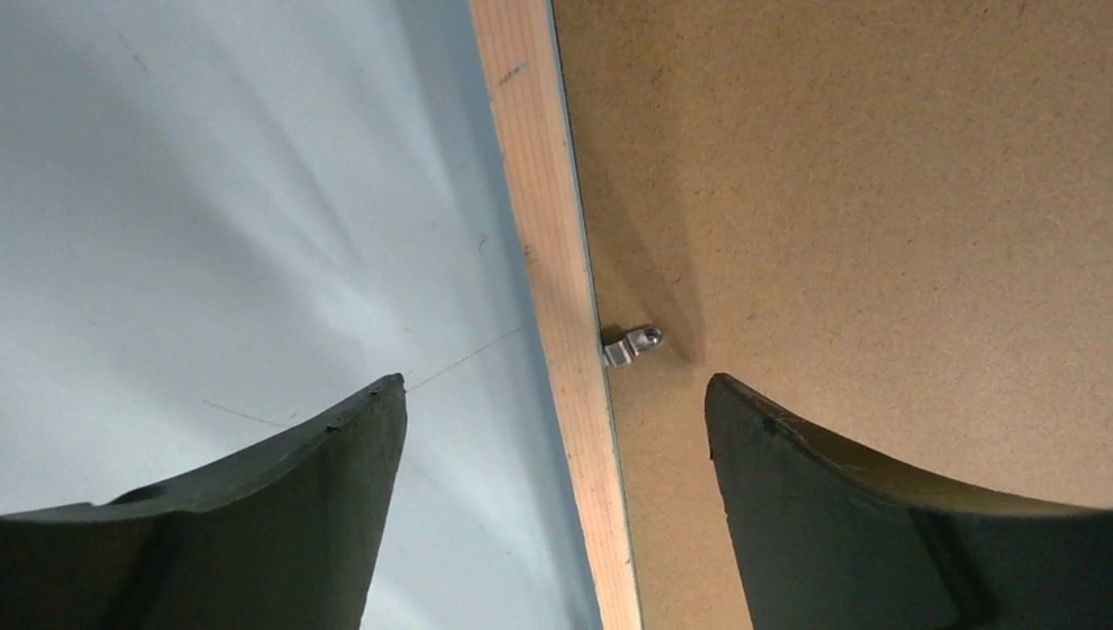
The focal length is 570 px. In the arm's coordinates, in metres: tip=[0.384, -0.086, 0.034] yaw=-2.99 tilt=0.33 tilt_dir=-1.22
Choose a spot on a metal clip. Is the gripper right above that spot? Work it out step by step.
Metal clip: at (639, 340)
Where the gripper would land: (554, 383)
Offset right in the image ≈ 0.022 m
Offset up in the image ≈ 0.008 m
Image right, in the arm's axes = (cos(yaw), sin(yaw)) = (cos(-2.99), sin(-2.99)) = (-0.989, -0.151)
Image up, in the arm's axes = (-sin(yaw), cos(yaw)) = (0.151, -0.989)
Move = offset right × image right + offset up × image up = 0.022 × (-0.989, -0.151) + 0.008 × (0.151, -0.989) = (-0.021, -0.011) m
Goal = tip + move = (0.384, -0.086) + (-0.021, -0.011) = (0.363, -0.097) m
Length of the move = √((-0.021)² + (-0.011)²) = 0.024 m
Lined up (within 0.02 m)? 0.024 ≥ 0.02, so no
